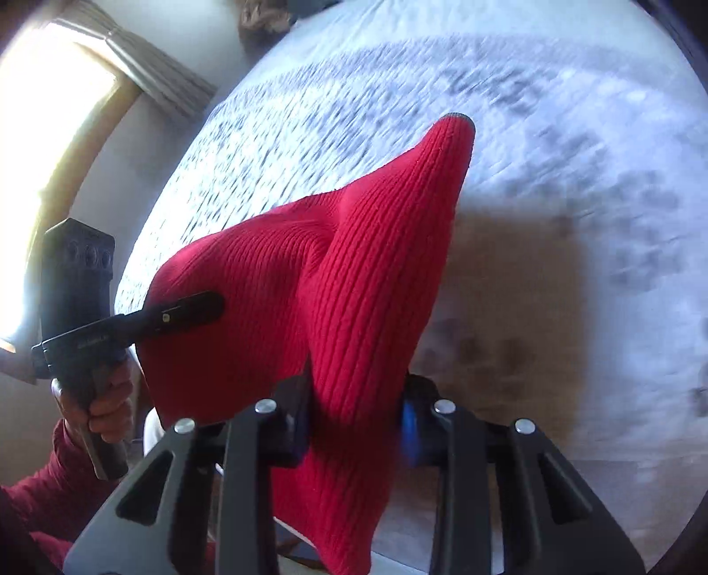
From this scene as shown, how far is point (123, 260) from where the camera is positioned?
91.3 cm

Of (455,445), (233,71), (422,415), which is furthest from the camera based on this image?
(233,71)

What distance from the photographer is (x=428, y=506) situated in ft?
0.522

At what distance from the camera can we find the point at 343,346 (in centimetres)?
9.9

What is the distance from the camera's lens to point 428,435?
2.89 inches

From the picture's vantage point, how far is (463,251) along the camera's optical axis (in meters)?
0.224

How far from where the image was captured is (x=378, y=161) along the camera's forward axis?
315 millimetres

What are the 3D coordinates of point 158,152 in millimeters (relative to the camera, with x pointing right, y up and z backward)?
(-953, 667, -928)

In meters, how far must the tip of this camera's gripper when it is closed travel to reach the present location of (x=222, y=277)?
0.102

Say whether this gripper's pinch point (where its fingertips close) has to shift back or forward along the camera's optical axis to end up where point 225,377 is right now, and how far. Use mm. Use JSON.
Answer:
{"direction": "forward", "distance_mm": 25}

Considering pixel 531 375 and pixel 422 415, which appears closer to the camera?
pixel 422 415

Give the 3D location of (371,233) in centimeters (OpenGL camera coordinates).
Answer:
(0.6, 2.2, -10.4)

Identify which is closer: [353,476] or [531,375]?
[353,476]

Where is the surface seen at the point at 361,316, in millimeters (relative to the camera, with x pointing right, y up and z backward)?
(2, -9, -98)

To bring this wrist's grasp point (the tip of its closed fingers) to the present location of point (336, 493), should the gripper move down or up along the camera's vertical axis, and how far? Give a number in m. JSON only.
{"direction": "down", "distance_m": 0.048}

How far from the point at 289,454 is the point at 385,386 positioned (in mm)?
43

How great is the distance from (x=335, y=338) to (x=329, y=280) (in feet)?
0.076

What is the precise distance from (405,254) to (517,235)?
167mm

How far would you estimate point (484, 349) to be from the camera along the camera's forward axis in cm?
18.9

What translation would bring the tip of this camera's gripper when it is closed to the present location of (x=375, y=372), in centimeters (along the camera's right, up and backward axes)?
(0.6, 0.7, 3.4)

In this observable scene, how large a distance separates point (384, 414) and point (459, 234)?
0.614 ft

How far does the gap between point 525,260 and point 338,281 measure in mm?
176

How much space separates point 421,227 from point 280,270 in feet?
0.279

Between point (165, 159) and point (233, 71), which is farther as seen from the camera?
point (233, 71)

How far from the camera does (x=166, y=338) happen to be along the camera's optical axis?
144 millimetres

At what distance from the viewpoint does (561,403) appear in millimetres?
148

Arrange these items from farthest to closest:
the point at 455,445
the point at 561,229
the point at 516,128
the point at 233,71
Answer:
the point at 233,71 → the point at 516,128 → the point at 561,229 → the point at 455,445
